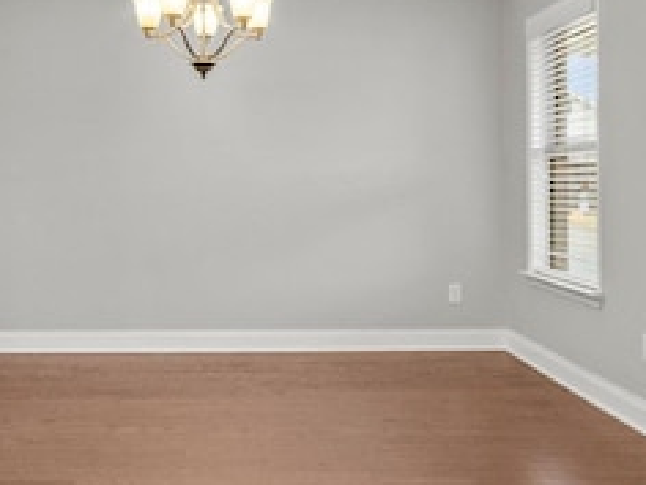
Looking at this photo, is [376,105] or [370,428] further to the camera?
[376,105]

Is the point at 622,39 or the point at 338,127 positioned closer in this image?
the point at 622,39

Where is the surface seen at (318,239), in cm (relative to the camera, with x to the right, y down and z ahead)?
(-5, -4, 602)

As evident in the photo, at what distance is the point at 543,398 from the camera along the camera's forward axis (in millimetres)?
4859

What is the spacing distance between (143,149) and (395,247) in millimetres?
1842

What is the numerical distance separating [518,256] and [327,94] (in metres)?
1.65

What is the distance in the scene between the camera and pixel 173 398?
15.4 ft

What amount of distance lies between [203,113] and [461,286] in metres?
2.11

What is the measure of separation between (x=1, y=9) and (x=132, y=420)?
306 cm

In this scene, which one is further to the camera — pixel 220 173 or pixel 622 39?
pixel 220 173

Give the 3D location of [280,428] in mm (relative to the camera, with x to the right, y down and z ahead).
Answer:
(-215, 848, 4176)

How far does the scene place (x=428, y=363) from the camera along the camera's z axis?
574cm

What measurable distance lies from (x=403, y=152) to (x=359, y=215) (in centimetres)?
52

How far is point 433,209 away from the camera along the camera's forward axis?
20.0 feet

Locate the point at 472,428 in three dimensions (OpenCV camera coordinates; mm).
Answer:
(665, 838, 4252)

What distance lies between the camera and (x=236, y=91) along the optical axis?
5862 millimetres

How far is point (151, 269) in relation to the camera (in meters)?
5.91

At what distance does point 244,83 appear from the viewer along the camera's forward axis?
586 cm

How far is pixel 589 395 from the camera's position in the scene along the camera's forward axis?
4.82m

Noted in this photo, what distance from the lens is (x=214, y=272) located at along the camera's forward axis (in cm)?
596

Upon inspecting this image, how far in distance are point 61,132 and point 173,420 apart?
2.42 m
